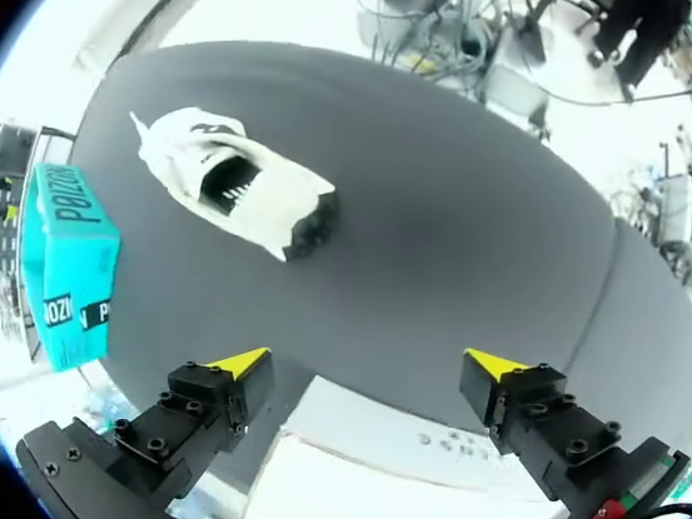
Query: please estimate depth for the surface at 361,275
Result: 10.4 in
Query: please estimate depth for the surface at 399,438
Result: 8.6 in
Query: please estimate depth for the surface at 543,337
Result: 9.1 in
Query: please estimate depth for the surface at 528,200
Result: 9.1 in
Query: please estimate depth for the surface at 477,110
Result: 9.3 in
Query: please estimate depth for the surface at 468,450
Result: 8.4 in
